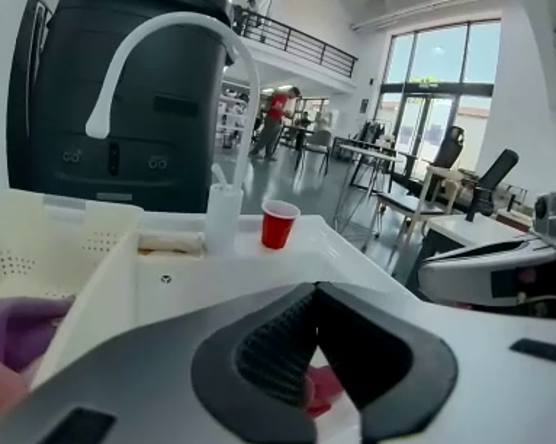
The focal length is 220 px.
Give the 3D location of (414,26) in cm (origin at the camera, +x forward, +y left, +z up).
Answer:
(339.9, -334.9, 476.1)

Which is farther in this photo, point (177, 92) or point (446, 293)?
point (177, 92)

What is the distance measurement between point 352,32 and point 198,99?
273.32 inches

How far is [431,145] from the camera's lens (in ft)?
13.431

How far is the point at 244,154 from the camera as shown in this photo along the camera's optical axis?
0.334 m

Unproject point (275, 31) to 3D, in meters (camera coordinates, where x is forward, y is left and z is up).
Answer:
(4.295, 0.233, 4.830)

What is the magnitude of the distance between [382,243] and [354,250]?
4.884 ft

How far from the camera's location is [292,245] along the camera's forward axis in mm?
453

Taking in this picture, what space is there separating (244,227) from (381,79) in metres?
6.464

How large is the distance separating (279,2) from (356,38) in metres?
2.583

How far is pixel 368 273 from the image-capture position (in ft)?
1.284

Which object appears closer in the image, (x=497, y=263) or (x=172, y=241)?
(x=497, y=263)

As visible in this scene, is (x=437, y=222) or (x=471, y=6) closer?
(x=437, y=222)

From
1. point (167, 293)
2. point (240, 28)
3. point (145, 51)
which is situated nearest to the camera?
point (167, 293)

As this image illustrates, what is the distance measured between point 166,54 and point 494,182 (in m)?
2.275

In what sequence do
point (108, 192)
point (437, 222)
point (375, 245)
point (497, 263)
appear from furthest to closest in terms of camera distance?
1. point (375, 245)
2. point (437, 222)
3. point (108, 192)
4. point (497, 263)

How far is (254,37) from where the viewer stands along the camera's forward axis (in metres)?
4.326

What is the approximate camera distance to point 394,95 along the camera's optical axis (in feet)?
15.333

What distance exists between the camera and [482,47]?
2.394 meters

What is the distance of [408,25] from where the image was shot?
11.341 ft

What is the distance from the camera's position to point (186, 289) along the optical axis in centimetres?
36.7

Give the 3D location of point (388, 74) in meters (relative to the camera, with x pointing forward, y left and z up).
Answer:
(4.704, -3.054, 4.045)

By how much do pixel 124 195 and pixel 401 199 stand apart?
4.700 feet
